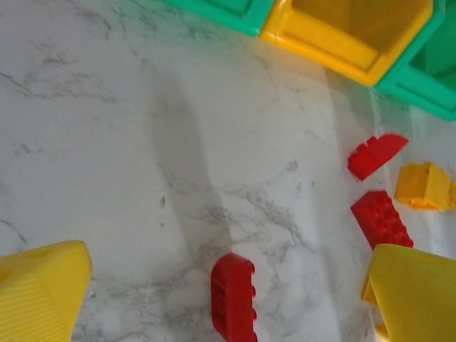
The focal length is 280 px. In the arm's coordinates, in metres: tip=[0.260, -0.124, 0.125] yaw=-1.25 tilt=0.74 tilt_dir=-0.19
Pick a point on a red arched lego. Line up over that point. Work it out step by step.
Red arched lego: at (231, 288)
Where the gripper would land: (164, 227)
Error right in the image ~ 0.039 m
Error up in the image ~ -0.038 m
Image right, in the arm's axes = (cos(yaw), sin(yaw)) = (cos(-1.25), sin(-1.25)) = (0.315, -0.949)
Image up, in the arm's axes = (-sin(yaw), cos(yaw)) = (0.949, 0.315)
Move = error right * image right + error up * image up = 0.039 * (0.315, -0.949) + (-0.038) * (0.949, 0.315) = (-0.024, -0.049) m
Target = tip + move = (0.260, -0.124) + (-0.024, -0.049) = (0.236, -0.173) m
Length of the move = sqrt((-0.024)**2 + (-0.049)**2) = 0.055 m
Already lined up (within 0.02 m)? 0.055 >= 0.02, so no
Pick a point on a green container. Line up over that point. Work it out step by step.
Green container: at (422, 78)
Where the gripper would land: (164, 227)
Error right in the image ~ 0.226 m
Error up in the image ~ 0.137 m
Image right, in the arm's axes = (cos(yaw), sin(yaw)) = (cos(-1.25), sin(-1.25)) = (0.315, -0.949)
Image up, in the arm's axes = (-sin(yaw), cos(yaw)) = (0.949, 0.315)
Move = error right * image right + error up * image up = 0.226 * (0.315, -0.949) + 0.137 * (0.949, 0.315) = (0.201, -0.171) m
Target = tip + move = (0.260, -0.124) + (0.201, -0.171) = (0.461, -0.295) m
Length of the move = sqrt(0.201**2 + (-0.171)**2) = 0.264 m
Already lined up (within 0.02 m)? 0.264 >= 0.02, so no
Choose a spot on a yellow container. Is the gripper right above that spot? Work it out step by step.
Yellow container: at (375, 40)
Where the gripper would land: (164, 227)
Error right in the image ~ 0.178 m
Error up in the image ~ 0.167 m
Image right, in the arm's axes = (cos(yaw), sin(yaw)) = (cos(-1.25), sin(-1.25)) = (0.315, -0.949)
Image up, in the arm's axes = (-sin(yaw), cos(yaw)) = (0.949, 0.315)
Move = error right * image right + error up * image up = 0.178 * (0.315, -0.949) + 0.167 * (0.949, 0.315) = (0.215, -0.116) m
Target = tip + move = (0.260, -0.124) + (0.215, -0.116) = (0.475, -0.240) m
Length of the move = sqrt(0.215**2 + (-0.116)**2) = 0.244 m
Lined up (within 0.02 m)? 0.244 >= 0.02, so no
